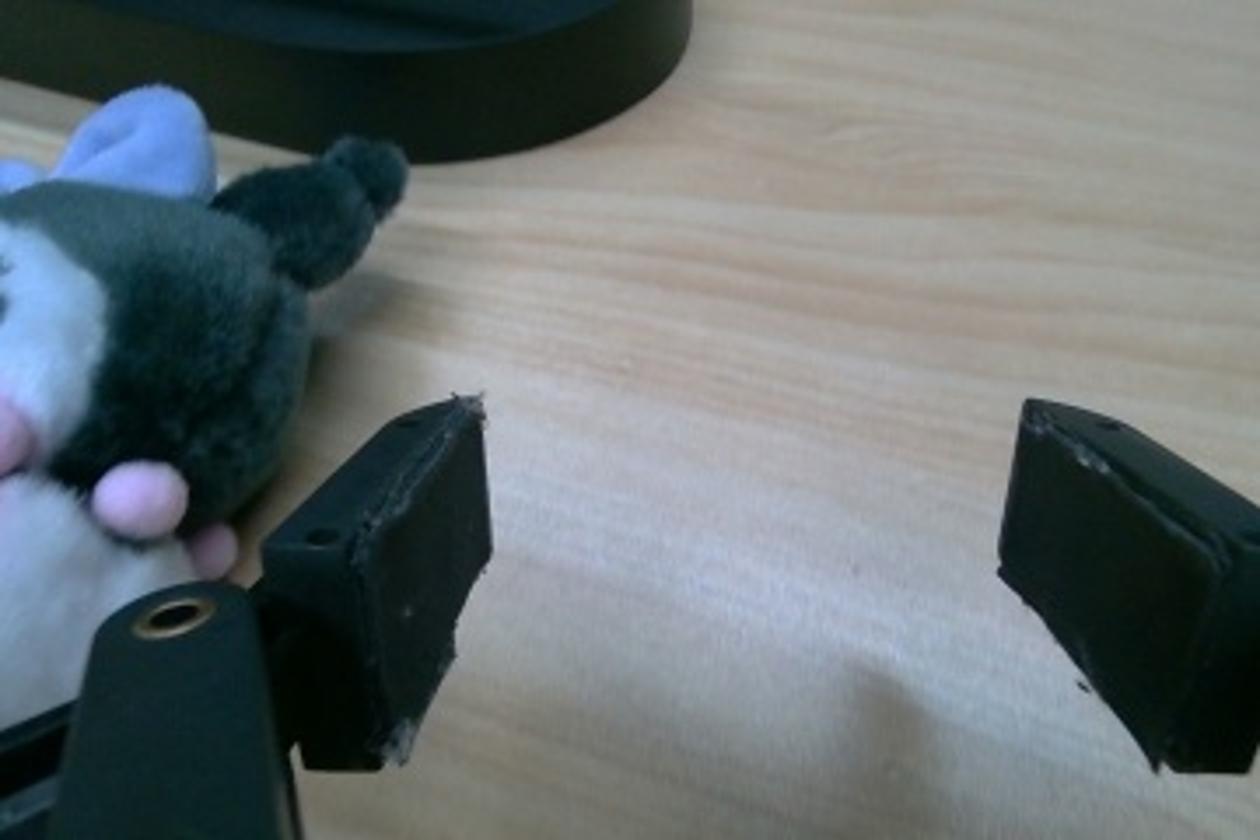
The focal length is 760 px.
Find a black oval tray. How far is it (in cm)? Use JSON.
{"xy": [470, 89], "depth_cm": 17.5}
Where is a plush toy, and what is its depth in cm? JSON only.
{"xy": [103, 404], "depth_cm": 9.4}
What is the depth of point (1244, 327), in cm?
16.8
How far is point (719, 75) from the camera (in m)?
0.22
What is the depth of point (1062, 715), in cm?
11.7
